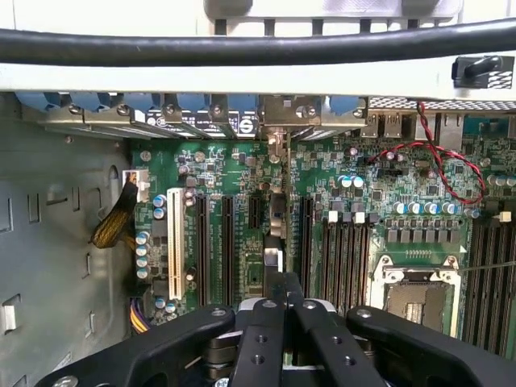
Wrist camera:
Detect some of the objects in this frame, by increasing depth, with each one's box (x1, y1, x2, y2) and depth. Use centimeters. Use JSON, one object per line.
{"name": "thick black cable", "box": [0, 18, 516, 67], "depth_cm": 8.9}
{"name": "black yellow wire bundle", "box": [90, 180, 138, 248], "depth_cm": 18.3}
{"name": "black yellow wire bundle", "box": [130, 299, 150, 334], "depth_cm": 22.6}
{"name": "white PCI slot", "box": [167, 188, 185, 299], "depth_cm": 24.0}
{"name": "black memory slot", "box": [195, 194, 210, 306], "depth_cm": 24.6}
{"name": "black memory slot", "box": [222, 195, 235, 306], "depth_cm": 24.6}
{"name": "black memory slot", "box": [299, 197, 314, 298], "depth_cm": 24.6}
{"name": "black memory slot", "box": [248, 196, 261, 229], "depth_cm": 24.8}
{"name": "black memory slot", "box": [320, 218, 334, 300], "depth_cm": 25.2}
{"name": "green motherboard", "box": [131, 119, 516, 358], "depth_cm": 25.2}

